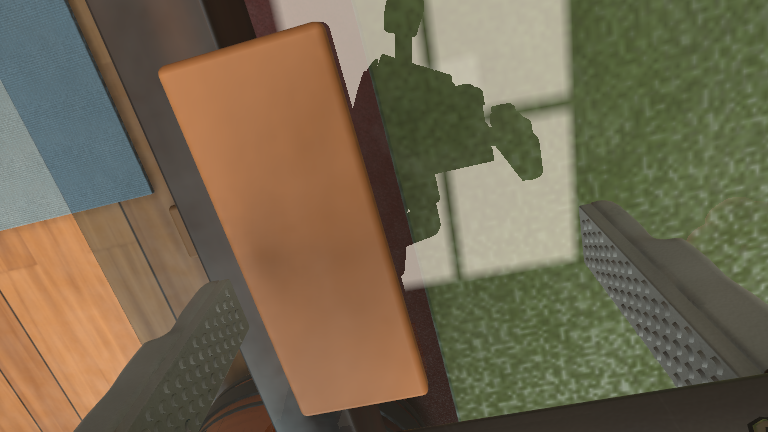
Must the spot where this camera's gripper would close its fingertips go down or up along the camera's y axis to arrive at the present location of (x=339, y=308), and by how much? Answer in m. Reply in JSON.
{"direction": "down", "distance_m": 0.021}

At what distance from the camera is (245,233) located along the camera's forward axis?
0.18 metres

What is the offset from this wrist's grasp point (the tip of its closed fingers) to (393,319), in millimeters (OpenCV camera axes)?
(-2, 25, 44)

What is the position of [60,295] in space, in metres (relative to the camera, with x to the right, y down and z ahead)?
(-0.778, 0.191, 1.141)

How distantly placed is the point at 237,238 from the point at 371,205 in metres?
0.05

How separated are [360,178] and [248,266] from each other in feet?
0.19

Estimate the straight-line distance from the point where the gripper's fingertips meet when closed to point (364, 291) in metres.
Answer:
0.04

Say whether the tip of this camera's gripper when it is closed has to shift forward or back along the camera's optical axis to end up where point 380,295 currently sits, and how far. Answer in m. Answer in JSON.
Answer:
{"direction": "forward", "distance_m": 0.040}

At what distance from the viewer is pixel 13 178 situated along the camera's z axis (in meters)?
1.02

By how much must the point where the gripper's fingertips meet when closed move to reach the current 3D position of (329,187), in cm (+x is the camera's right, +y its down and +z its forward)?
(-2.6, -2.8, 2.3)

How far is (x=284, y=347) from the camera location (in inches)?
7.99

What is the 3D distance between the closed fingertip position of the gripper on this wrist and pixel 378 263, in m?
0.04

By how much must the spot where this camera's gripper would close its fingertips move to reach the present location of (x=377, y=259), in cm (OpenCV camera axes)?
(-0.9, 0.0, 3.4)

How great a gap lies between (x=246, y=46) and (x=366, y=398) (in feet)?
0.50

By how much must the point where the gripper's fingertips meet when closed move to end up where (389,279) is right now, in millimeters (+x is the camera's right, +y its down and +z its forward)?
(-4, 8, 37)

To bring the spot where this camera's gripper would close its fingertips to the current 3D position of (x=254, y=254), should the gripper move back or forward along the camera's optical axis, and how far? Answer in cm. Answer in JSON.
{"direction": "forward", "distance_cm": 3.5}

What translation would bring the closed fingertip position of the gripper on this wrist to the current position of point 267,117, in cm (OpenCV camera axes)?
(-4.7, -5.2, 1.4)

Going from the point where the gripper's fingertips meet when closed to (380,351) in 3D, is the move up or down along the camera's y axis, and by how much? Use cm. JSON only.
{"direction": "down", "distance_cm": 4.0}

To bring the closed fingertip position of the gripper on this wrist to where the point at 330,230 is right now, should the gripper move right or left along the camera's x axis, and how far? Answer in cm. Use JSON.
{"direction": "left", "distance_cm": 2.6}

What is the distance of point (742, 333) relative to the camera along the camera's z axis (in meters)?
0.08
